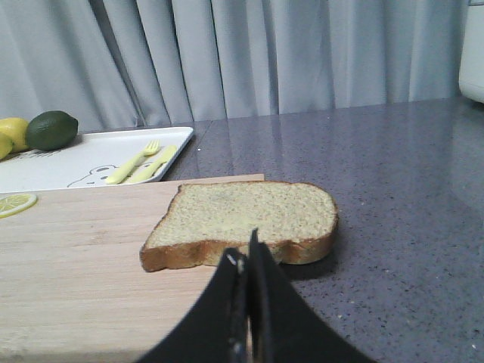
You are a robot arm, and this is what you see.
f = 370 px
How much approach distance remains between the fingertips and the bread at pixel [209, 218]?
16.5cm.

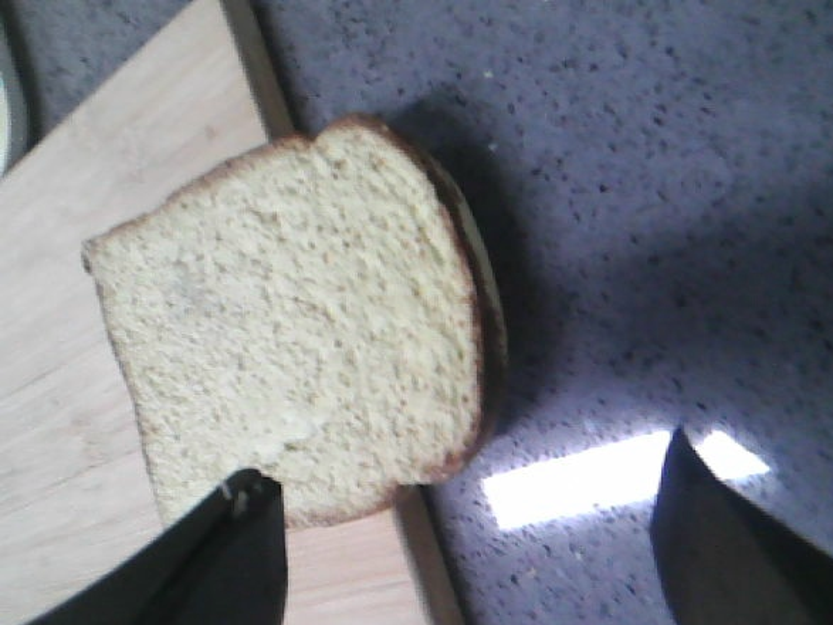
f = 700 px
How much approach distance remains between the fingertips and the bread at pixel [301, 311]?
9.5cm.

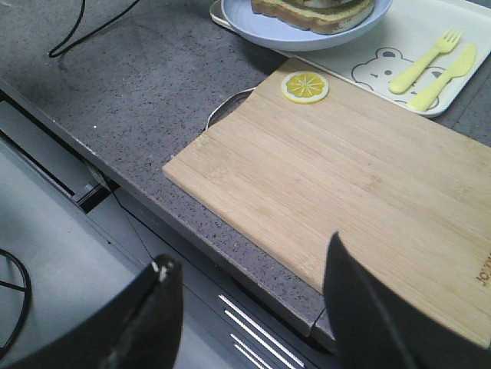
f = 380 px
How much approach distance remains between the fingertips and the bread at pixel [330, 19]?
42.2cm.

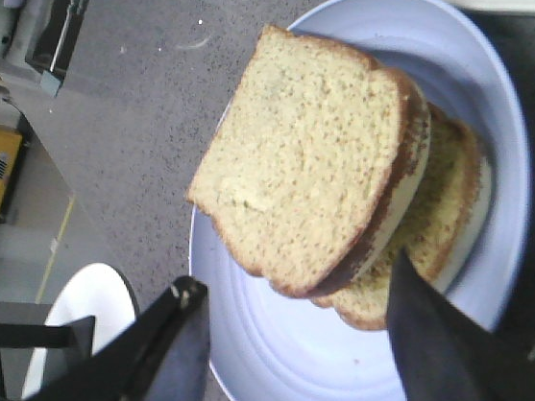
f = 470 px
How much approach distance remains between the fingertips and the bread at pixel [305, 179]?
9.0cm.

